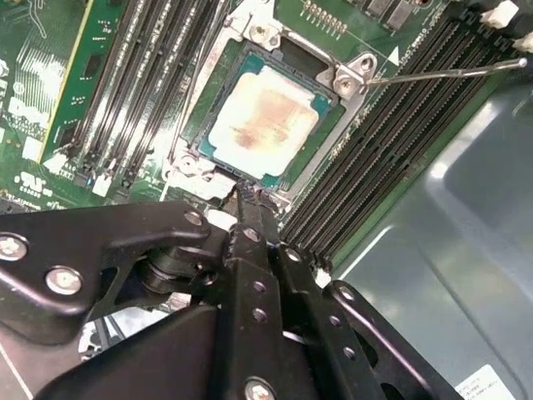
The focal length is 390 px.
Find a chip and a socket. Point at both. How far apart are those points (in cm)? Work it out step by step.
Chip: pixel (266, 118), depth ~ 18.3 cm
Socket: pixel (295, 66), depth ~ 17.6 cm
Gap across the image ~ 2.6 cm
Depth gap = 18.3 - 17.6 = 0.7 cm
Straight-line distance = sqrt(gap across the image**2 + depth gap**2) = sqrt(2.6**2 + 0.7**2) = 2.7 cm
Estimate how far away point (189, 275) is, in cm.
11.1
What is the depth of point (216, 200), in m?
0.215
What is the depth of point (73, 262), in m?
0.074
